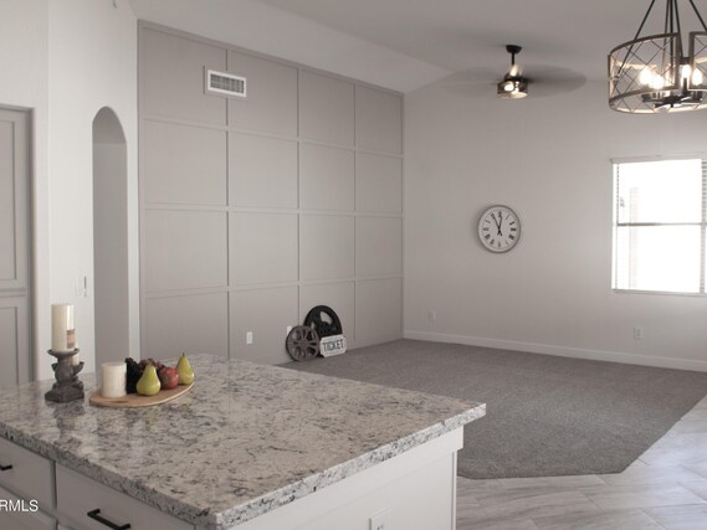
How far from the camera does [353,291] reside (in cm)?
794

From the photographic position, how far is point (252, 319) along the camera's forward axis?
669cm

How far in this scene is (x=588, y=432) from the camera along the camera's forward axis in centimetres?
468

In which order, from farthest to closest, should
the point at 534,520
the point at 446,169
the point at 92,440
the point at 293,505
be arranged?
the point at 446,169 > the point at 534,520 > the point at 92,440 > the point at 293,505

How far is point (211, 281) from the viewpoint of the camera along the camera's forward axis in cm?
625

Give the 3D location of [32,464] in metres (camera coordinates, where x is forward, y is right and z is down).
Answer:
(1.71, -0.83, 0.52)

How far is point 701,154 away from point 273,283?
4.54m

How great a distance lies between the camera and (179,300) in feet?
19.6

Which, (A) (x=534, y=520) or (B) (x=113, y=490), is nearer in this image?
(B) (x=113, y=490)

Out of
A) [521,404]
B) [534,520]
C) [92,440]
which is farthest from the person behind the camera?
[521,404]

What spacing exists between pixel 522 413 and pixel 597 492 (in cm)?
154

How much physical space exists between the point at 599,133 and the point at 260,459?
671cm

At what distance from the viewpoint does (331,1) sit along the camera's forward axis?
564cm

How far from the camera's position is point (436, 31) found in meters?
6.29

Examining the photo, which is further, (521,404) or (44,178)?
(521,404)

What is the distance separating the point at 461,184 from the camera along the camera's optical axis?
8280 millimetres

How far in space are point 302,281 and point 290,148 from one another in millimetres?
1444

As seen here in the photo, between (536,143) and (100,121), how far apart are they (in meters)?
4.83

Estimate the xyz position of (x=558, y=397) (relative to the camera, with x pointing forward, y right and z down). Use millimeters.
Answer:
(5687, 1759, 1141)

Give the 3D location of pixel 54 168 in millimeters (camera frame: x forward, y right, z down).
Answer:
(4009, -1826, -591)

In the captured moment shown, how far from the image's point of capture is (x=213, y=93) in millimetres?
6182

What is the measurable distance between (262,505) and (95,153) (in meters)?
4.85

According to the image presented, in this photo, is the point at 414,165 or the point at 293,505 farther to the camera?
the point at 414,165
